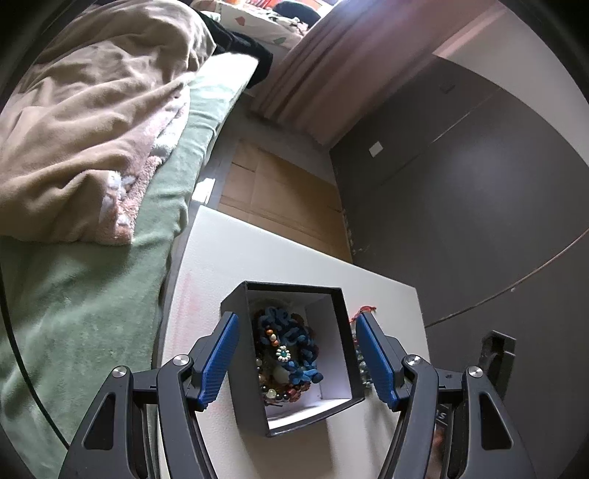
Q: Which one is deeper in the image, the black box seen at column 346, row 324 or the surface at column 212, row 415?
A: the black box seen at column 346, row 324
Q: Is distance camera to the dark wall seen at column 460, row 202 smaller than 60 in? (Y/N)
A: Y
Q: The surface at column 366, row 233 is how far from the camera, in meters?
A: approx. 1.094 m
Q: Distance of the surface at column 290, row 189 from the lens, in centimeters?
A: approx. 111.7 cm
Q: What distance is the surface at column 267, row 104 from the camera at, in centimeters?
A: approx. 120.3 cm
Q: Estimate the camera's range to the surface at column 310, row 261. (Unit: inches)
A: approx. 11.8 in
